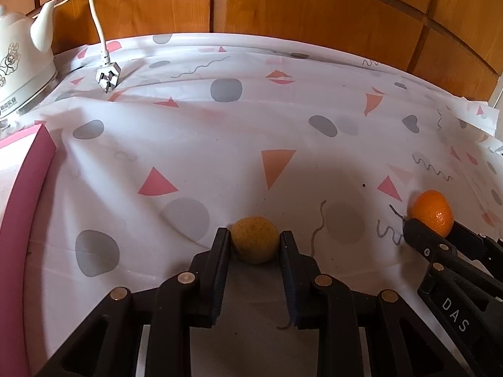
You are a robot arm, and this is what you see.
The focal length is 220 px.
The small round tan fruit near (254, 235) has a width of 23 millimeters.
